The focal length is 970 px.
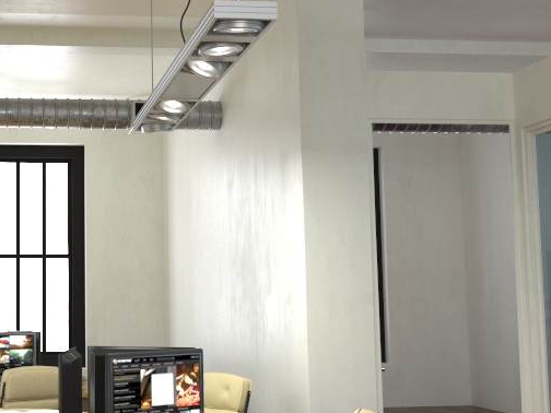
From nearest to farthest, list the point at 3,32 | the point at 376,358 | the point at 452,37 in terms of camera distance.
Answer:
the point at 376,358, the point at 3,32, the point at 452,37

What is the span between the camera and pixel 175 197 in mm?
13350

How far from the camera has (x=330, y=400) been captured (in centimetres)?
760

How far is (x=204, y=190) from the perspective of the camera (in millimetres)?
11382

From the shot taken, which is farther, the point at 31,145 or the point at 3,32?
the point at 31,145

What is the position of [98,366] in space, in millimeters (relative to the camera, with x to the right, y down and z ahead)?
(-1179, 1075, 6398)

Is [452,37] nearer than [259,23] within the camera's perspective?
No

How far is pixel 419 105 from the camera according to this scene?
804 cm

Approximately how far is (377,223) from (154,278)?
363 cm

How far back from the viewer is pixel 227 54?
513 cm

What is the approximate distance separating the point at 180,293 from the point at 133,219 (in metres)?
1.85

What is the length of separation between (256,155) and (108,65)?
10.6 feet

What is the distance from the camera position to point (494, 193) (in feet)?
48.2

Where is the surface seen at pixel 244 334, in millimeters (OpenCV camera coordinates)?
(-314, 1252, 9522)

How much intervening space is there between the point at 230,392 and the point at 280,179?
1866 millimetres

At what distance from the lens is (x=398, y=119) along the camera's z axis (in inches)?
315

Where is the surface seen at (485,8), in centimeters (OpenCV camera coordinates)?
(203, -195, 999)

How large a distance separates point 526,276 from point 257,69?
9.73 feet

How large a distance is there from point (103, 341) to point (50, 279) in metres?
8.01

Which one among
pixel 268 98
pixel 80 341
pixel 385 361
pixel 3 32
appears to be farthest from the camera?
pixel 385 361

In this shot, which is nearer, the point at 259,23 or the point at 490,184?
the point at 259,23

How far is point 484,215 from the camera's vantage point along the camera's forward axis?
15.0 m

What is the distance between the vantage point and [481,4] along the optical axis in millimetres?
9868
